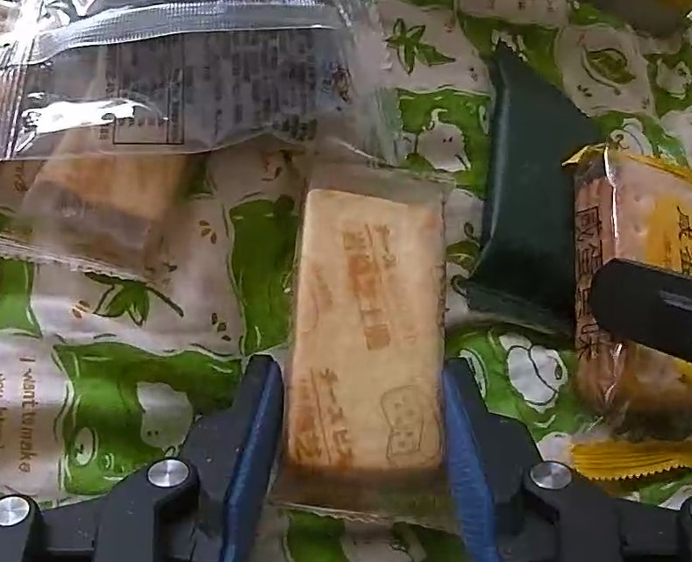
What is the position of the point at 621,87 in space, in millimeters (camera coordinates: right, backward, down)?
(114, -190, -78)

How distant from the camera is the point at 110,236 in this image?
0.382 feet

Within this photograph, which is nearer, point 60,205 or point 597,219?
point 60,205

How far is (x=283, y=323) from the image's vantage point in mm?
126

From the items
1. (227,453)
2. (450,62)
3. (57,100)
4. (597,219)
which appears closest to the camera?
(227,453)

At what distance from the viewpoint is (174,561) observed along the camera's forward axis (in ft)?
0.217

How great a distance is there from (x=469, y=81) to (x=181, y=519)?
0.147 meters

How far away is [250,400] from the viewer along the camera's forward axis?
0.102 metres

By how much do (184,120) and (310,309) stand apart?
5.2cm

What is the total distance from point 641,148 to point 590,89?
0.105 ft

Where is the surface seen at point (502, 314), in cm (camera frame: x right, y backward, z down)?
(4.1, -13.7, 0.9)

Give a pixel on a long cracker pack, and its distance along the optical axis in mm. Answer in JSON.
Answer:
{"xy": [369, 328], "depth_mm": 117}

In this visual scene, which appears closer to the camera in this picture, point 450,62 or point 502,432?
point 502,432

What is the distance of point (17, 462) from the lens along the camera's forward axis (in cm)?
9.0

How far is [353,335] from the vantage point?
116 mm

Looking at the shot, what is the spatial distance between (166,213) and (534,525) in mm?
102

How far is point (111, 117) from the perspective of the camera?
0.366 ft

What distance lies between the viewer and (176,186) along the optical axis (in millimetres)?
125
